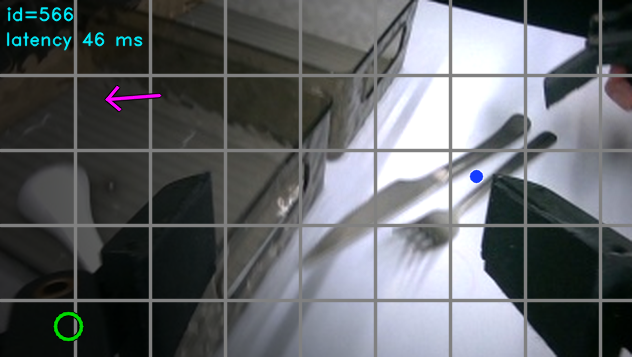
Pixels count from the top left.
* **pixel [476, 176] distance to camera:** 29.1 centimetres.
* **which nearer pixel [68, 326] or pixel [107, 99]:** Pixel [68, 326].
